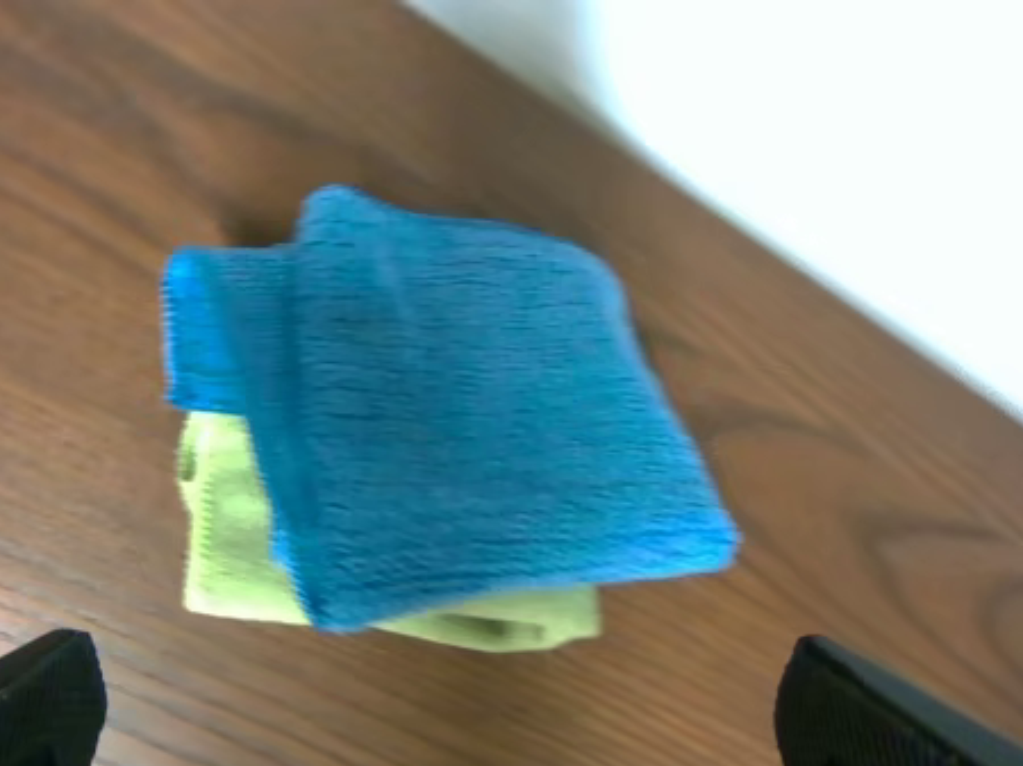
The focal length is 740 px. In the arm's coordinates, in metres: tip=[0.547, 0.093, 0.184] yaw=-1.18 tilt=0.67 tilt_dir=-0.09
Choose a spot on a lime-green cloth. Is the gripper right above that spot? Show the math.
Lime-green cloth: pixel (237, 587)
Going straight down, the gripper lands at: (292, 588)
Error right in the picture ~ -0.008 m
Error up in the picture ~ -0.004 m
Picture right, in the arm's axes = (cos(yaw), sin(yaw)) = (cos(-1.18), sin(-1.18)) = (0.381, -0.925)
Picture up, in the arm's axes = (-sin(yaw), cos(yaw)) = (0.925, 0.381)
Move = error right * picture right + error up * picture up = -0.008 * (0.381, -0.925) + (-0.004) * (0.925, 0.381) = (-0.007, 0.006) m
Target = tip + move = (0.547, 0.093) + (-0.007, 0.006) = (0.540, 0.099) m
Length of the move = sqrt((-0.007)**2 + 0.006**2) = 0.009 m
Lined up (within 0.02 m)? 0.009 < 0.02, so yes
